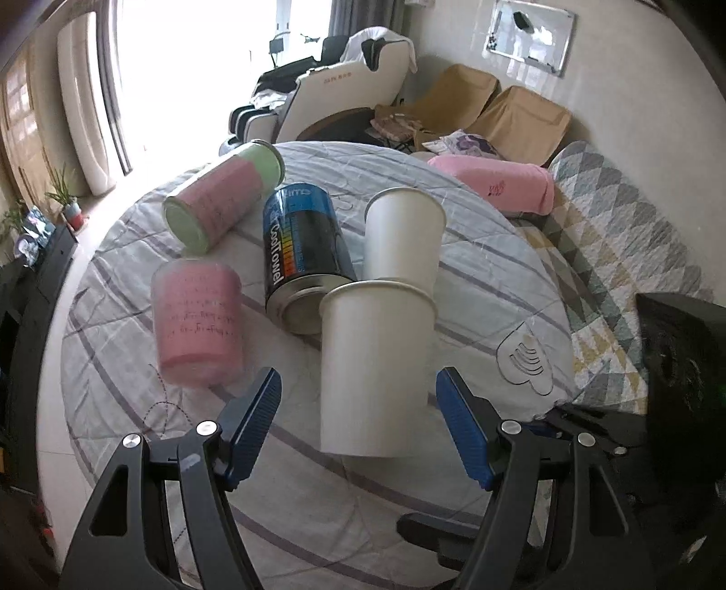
[request] Tell me how far into the scene the spot at pixel x=574, y=184 sits, measured from the camera. Report lengths in cm.
[reply] 78.4 cm or so.
[request] I'd like the distance from the camera to the spot at pixel x=429, y=84. Report lengths in cm.
[reply] Estimated at 168.5 cm.
[request] distance from the spot at pixel x=429, y=84 to the spot at pixel x=395, y=88, in cm?
[reply] My estimate is 41.7 cm.
[request] the depth at the spot at pixel x=279, y=273, in cm?
[reply] Close to 16.4 cm.
